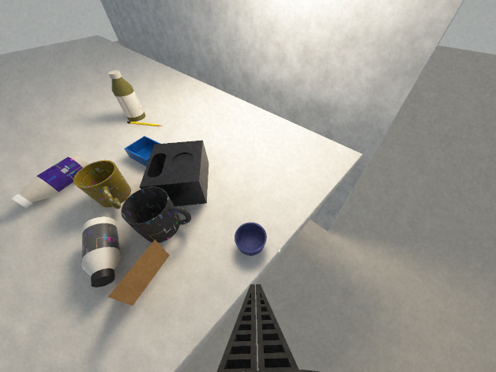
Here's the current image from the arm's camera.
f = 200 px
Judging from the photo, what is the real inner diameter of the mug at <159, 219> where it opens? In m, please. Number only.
0.075

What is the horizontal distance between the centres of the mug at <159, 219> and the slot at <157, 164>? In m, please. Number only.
0.103

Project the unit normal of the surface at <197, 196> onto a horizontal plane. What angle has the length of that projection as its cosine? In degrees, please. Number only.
0

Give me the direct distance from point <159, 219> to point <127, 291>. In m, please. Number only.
0.110

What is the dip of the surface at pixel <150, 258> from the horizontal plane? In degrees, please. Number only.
90

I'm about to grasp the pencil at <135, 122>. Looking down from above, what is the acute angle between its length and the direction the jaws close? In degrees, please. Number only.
13

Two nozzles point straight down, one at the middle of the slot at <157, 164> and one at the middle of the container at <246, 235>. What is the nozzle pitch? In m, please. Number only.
0.240

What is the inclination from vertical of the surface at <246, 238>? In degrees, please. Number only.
90

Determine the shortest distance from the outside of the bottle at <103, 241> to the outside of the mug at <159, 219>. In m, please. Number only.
0.034

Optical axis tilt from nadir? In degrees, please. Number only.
40

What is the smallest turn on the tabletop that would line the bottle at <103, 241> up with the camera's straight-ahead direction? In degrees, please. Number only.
26

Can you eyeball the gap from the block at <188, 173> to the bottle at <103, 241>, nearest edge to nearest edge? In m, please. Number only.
0.069

